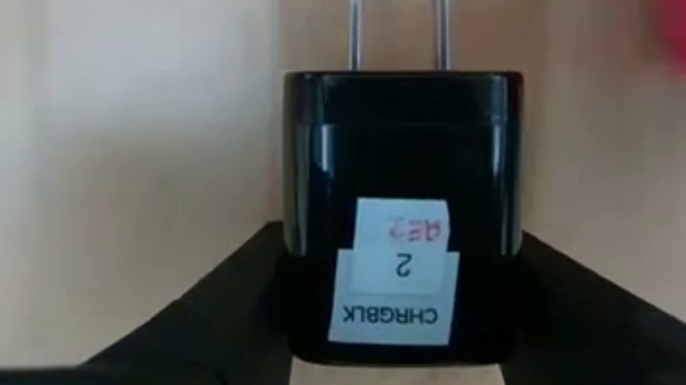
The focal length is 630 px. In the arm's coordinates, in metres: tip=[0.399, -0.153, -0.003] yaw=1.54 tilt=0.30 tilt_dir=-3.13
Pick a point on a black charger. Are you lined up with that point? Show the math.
Black charger: at (399, 213)
Going straight down, the gripper lands at: (398, 254)
Offset right in the picture ≈ -0.002 m
Offset up in the picture ≈ 0.011 m
Picture right, in the arm's axes = (cos(yaw), sin(yaw)) = (cos(1.54), sin(1.54)) = (0.031, 1.000)
Picture up, in the arm's axes = (-sin(yaw), cos(yaw)) = (-1.000, 0.031)
Move = offset right × picture right + offset up × picture up = -0.002 × (0.031, 1.000) + 0.011 × (-1.000, 0.031) = (-0.011, -0.002) m
New position = tip + move = (0.399, -0.153) + (-0.011, -0.002) = (0.388, -0.155) m
Length of the move = √((-0.011)² + (-0.002)²) = 0.011 m
Lined up (within 0.02 m)? 0.011 < 0.02, so yes
